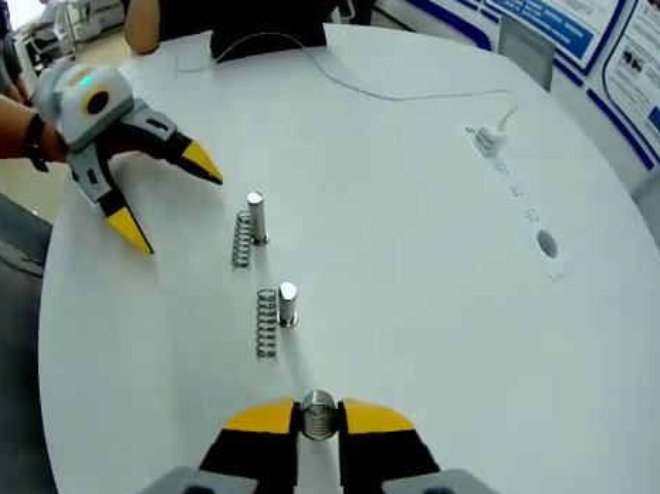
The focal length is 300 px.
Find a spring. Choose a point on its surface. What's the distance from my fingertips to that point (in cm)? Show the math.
Where the fingertips would meet: at (328, 396), depth ≈ 12.5 cm
Spring: at (267, 307), depth ≈ 23.6 cm
Forward = object depth - fingertip depth = 23.6 - 12.5 = 11.1 cm
Right of the fingertips ≈ -4.6 cm
Down from the fingertips ≈ -2.4 cm
Total distance = √(forward² + right² + down²) = √(11.1² + (-4.6)² + (-2.4)²) = 12.3 cm
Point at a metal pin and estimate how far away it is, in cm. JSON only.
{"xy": [254, 199], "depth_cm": 21.5}
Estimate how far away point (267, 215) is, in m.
0.279
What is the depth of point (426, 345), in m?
0.234
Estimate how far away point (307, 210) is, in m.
0.287
